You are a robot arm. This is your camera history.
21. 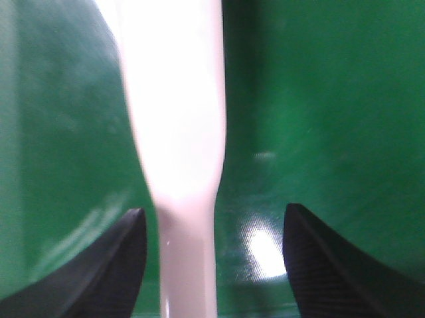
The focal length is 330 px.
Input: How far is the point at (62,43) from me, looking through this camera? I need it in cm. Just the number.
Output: 18.2
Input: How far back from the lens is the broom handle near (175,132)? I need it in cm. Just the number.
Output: 12.9
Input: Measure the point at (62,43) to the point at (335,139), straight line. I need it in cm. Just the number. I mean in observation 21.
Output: 16.2
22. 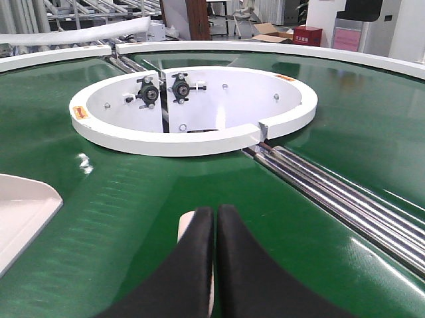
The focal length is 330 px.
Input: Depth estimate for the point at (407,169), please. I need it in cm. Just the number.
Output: 60.7
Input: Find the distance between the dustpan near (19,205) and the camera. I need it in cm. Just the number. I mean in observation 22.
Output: 50.0
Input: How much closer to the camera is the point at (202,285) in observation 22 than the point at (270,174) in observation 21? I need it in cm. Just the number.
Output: 12.6
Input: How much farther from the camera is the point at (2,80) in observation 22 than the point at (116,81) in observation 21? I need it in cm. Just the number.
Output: 93.4
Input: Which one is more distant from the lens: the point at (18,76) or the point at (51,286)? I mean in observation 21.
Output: point at (18,76)
